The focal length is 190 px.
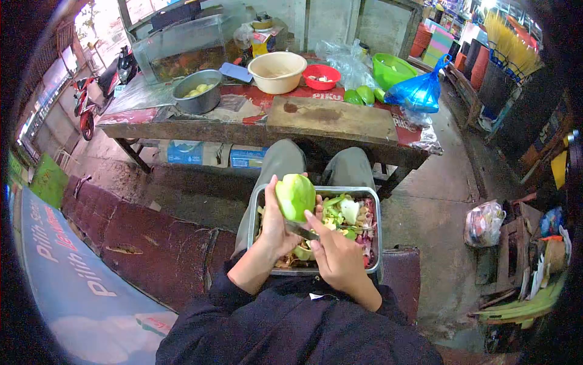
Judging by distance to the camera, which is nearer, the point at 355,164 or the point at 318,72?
the point at 355,164

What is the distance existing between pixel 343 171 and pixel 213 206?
0.79 meters

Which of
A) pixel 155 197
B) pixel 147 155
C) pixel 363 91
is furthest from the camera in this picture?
pixel 147 155

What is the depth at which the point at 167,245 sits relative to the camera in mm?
584

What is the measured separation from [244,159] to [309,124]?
0.59m

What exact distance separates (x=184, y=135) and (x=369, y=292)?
33.95 inches

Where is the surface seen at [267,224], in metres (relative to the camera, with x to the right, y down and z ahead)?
(-0.046, 0.075, 0.298)

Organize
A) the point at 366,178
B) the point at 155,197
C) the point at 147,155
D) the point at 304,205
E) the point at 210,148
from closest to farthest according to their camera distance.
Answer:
the point at 304,205
the point at 366,178
the point at 210,148
the point at 155,197
the point at 147,155

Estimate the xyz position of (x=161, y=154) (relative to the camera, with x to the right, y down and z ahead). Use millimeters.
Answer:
(-994, -173, 1114)

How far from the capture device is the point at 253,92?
26.00 inches

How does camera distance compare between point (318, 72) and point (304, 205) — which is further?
point (318, 72)

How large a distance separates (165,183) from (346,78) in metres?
1.33

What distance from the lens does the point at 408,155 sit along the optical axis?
588 millimetres

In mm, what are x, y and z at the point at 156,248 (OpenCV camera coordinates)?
(-571, 288, 568)

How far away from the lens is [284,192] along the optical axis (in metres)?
0.31

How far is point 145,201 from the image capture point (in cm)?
112.0

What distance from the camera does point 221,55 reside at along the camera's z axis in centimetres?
68.8

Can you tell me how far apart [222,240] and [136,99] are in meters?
0.91

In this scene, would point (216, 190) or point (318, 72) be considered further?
point (216, 190)

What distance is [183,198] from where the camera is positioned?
1056 millimetres

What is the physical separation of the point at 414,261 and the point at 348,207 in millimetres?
398

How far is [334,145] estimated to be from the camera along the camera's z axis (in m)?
0.65

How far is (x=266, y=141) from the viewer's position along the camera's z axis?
2.291ft
